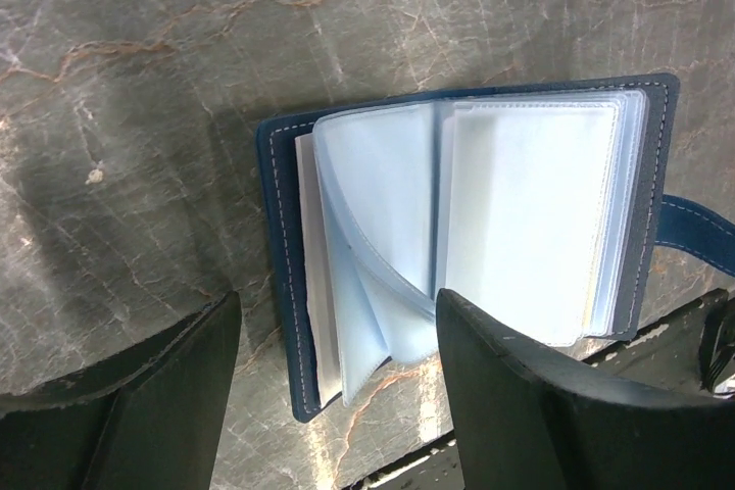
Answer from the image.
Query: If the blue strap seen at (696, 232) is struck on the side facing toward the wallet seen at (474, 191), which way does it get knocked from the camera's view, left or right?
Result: right
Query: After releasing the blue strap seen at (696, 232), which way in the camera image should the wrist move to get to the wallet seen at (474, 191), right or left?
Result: left
